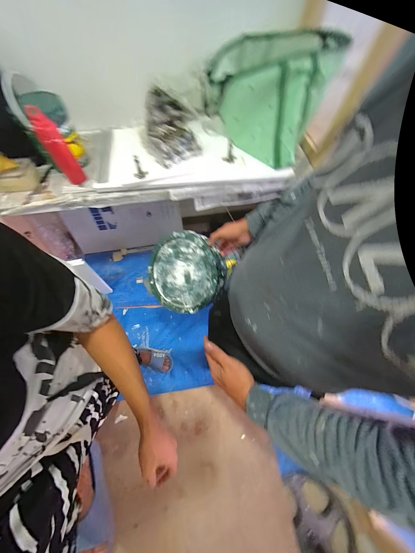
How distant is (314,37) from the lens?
65.5 centimetres

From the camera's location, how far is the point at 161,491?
555mm

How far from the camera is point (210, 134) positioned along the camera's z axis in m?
0.913

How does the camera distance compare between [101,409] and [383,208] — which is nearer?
[383,208]

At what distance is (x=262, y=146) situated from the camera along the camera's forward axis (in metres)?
0.952

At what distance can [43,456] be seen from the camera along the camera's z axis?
336 millimetres

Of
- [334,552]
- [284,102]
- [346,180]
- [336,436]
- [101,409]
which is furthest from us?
[334,552]

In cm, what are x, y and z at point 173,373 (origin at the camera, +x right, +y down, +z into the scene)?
(-21.7, 62.7, 124.1)

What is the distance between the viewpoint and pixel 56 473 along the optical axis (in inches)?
13.47

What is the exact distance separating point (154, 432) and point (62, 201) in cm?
89.1

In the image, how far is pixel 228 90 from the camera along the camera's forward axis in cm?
69.5

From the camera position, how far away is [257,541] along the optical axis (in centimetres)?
51.0

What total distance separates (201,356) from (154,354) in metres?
0.303

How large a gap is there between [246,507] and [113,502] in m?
0.376

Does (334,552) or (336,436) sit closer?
(336,436)

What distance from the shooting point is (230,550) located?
505 millimetres

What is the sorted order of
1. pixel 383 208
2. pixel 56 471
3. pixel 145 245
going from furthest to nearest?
pixel 145 245, pixel 56 471, pixel 383 208

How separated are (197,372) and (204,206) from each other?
100.8 centimetres

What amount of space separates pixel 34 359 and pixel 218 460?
590 mm

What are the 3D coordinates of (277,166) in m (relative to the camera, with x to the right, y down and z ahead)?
(0.309, -0.486, 0.851)

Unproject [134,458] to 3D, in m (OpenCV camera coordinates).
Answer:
(-0.218, 0.543, 0.573)

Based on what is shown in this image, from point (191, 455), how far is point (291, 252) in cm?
68.0

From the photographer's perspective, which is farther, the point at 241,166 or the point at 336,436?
the point at 241,166
